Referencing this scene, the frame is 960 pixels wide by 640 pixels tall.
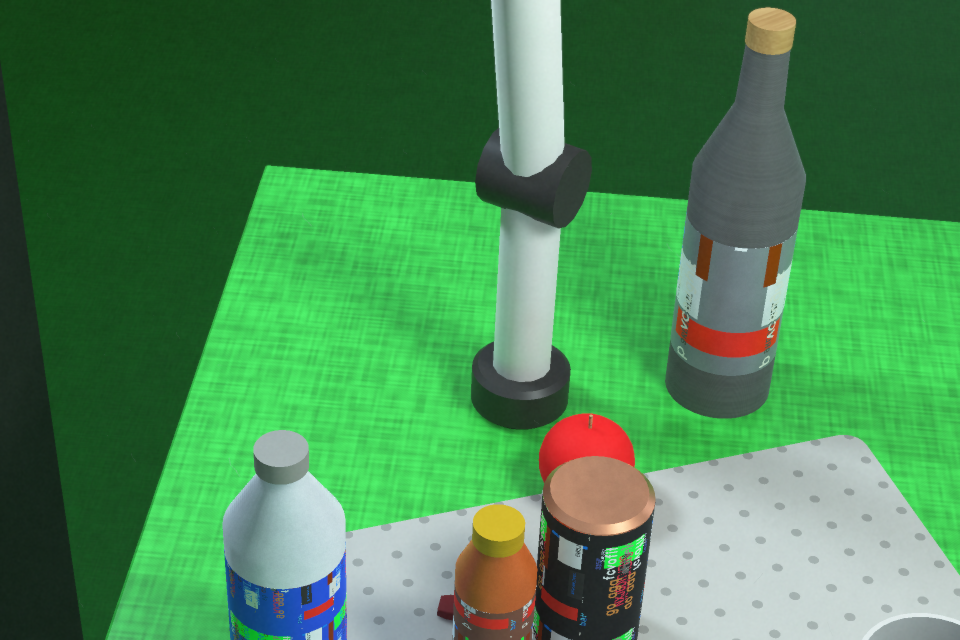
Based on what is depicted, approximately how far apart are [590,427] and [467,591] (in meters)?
0.19

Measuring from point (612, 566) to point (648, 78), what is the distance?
2.29m

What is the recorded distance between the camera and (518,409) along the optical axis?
1278mm

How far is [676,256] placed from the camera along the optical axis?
146.5cm

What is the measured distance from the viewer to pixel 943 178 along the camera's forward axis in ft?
10.01

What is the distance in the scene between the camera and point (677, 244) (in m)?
1.48

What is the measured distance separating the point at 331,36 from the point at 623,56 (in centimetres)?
53.4

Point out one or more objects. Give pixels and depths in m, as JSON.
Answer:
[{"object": "bottle", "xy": [495, 579], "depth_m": 1.047}]

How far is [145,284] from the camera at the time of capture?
9.004 feet

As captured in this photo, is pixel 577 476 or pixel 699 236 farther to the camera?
pixel 699 236

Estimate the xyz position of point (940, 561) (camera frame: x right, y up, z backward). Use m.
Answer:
(0.303, -0.159, -1.206)

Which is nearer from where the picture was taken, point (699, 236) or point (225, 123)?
point (699, 236)

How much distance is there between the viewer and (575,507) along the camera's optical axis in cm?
105.8

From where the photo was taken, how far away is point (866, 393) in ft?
4.39

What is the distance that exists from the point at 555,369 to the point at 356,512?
17.9 cm

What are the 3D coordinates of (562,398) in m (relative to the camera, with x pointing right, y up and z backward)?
(0.058, -0.055, -1.292)

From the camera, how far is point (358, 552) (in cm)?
119.3
